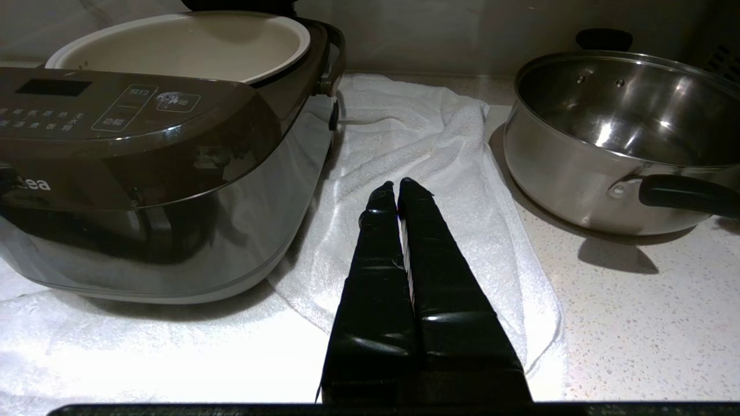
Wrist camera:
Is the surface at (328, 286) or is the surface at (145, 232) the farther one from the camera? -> The surface at (328, 286).
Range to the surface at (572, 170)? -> ~35.4 cm.
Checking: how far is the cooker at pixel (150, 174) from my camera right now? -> ~20.8 cm.
